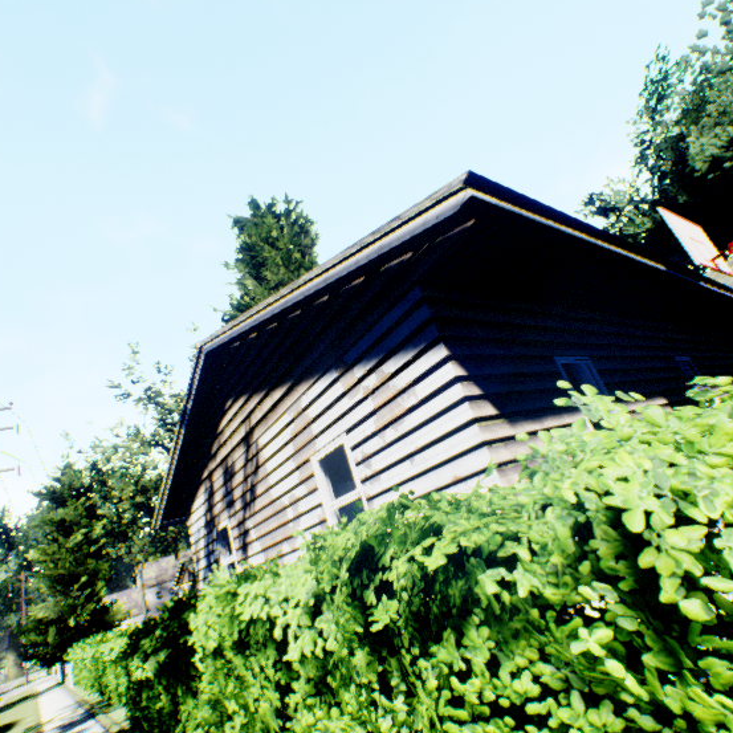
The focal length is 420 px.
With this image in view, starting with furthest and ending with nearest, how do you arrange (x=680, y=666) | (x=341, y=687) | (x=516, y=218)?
1. (x=516, y=218)
2. (x=341, y=687)
3. (x=680, y=666)

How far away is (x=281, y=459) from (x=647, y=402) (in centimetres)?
609

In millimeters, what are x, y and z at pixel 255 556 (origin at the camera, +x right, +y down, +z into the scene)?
(-2131, 3644, 8174)

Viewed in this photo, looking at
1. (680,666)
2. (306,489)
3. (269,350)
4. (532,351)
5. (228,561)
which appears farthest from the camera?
(228,561)

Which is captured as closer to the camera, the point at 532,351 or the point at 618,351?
the point at 532,351

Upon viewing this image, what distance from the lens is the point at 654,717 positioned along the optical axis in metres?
1.52

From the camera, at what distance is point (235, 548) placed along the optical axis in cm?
897

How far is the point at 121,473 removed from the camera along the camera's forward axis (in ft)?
182

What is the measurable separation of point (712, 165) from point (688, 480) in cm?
2840

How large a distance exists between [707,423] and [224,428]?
9.13 metres

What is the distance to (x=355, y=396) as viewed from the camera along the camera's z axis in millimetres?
5535

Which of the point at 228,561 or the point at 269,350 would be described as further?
the point at 228,561

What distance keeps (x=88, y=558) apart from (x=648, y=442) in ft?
142

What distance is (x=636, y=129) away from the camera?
27307 mm

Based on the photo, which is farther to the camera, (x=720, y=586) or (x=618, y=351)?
(x=618, y=351)

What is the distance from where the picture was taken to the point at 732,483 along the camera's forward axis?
116 cm

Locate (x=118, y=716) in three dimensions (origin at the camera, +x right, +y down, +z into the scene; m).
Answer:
(-7.08, 10.01, 12.25)

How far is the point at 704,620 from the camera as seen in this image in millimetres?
1190

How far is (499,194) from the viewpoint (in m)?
3.62

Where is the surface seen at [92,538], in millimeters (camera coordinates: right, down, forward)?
(-22372, 14096, 35370)

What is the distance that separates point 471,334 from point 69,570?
1575 inches

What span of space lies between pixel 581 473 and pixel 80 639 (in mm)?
40705

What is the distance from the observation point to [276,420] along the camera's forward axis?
290 inches
